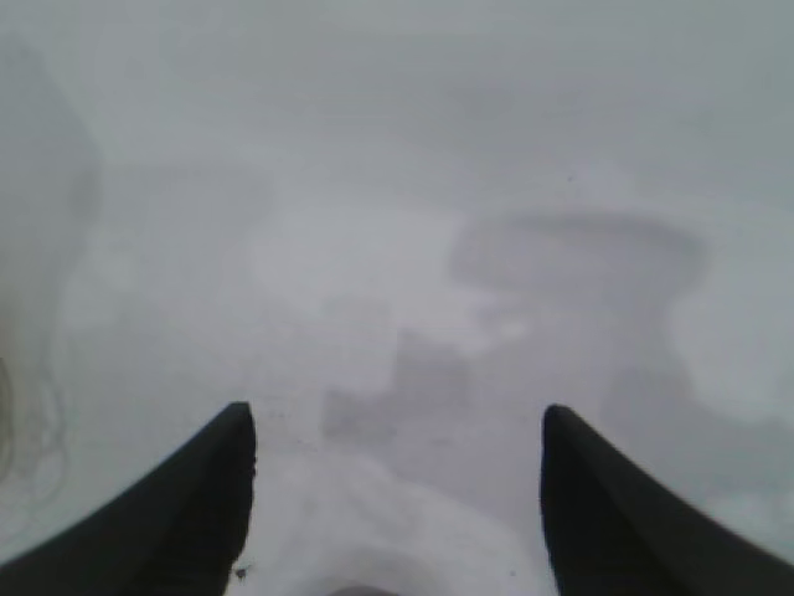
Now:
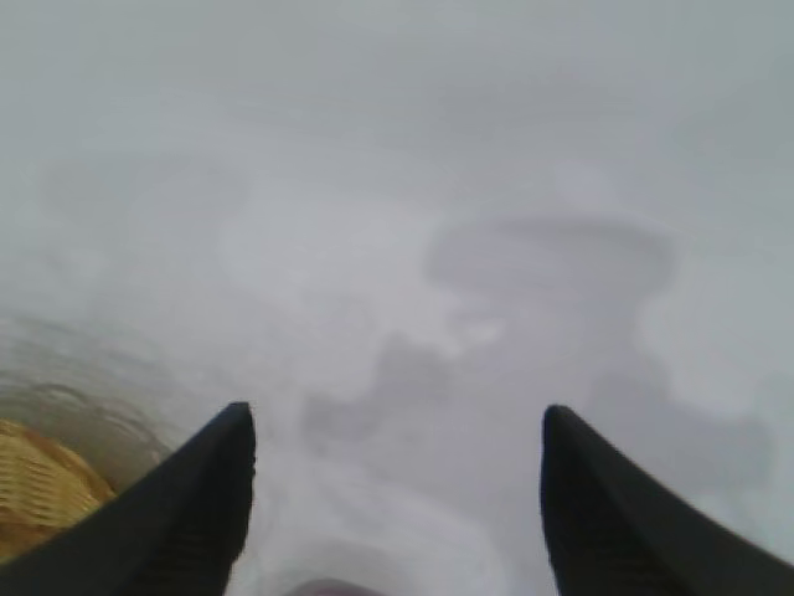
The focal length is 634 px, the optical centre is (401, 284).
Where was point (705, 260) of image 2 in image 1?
[733, 250]
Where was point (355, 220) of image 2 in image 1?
[372, 219]
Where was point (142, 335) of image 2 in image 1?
[163, 340]
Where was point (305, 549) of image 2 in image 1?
[329, 552]
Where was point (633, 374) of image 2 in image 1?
[660, 369]
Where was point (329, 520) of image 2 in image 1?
[352, 523]
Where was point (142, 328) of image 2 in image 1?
[163, 332]
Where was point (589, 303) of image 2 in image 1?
[613, 298]
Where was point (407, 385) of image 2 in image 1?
[428, 385]
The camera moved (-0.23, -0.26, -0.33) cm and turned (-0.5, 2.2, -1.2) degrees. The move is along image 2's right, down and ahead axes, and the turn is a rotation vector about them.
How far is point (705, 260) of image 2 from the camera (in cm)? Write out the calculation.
Match in image 1: (733, 250)
Lens distortion: small
Without the rotation = (733, 250) rotated by (0.5, -2.2, 1.2) degrees = (703, 252)
Parallax in y = 252 - 260 = -8 px, too small to triangulate
Depth ≈ 23.6 cm
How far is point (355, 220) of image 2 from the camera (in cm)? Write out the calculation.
Match in image 1: (372, 219)
Lens distortion: small
Without the rotation = (372, 219) rotated by (0.5, -2.2, 1.2) degrees = (349, 212)
Parallax in y = 212 - 220 = -8 px, too small to triangulate
Depth ≈ 27.3 cm
